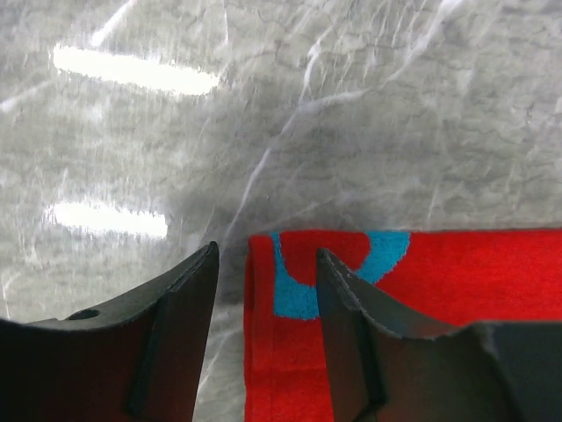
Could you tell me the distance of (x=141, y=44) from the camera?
5.18 inches

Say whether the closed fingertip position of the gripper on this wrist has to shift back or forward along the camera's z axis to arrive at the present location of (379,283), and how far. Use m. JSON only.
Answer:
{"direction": "forward", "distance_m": 0.020}

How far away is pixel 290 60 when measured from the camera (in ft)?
0.463

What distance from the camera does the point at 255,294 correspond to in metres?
0.155

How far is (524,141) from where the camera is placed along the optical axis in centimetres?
16.7

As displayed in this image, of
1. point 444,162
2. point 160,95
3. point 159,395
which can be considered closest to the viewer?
point 159,395

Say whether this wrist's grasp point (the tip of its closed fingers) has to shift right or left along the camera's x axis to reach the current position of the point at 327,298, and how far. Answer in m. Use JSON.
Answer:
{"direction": "right", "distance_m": 0.022}

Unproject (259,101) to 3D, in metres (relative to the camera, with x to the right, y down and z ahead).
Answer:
(-0.009, -0.047, 0.144)

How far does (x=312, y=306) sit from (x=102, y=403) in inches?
4.47

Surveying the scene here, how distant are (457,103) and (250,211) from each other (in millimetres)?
107

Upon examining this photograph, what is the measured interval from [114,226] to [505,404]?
5.91 inches

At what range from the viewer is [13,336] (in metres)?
0.041

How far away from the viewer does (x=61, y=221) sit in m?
0.145

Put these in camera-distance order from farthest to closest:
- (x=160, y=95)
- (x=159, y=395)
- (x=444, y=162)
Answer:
1. (x=444, y=162)
2. (x=160, y=95)
3. (x=159, y=395)

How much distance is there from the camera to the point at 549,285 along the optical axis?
0.611ft

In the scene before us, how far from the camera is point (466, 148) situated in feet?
0.536

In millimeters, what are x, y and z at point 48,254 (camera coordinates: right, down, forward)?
(-100, 18, 148)

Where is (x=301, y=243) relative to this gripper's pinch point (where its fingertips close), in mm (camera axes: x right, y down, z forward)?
(16, -4, 7)

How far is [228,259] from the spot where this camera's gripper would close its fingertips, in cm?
2.2

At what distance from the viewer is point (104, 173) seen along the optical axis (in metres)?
0.142

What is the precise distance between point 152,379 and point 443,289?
151mm

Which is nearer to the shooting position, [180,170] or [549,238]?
[180,170]

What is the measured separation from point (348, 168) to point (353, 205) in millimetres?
18

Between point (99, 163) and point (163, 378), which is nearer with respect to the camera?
point (163, 378)

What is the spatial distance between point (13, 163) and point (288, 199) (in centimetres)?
11.3

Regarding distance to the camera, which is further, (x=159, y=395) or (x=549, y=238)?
(x=549, y=238)

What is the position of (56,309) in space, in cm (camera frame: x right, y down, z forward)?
(-10.2, 4.4, 15.5)
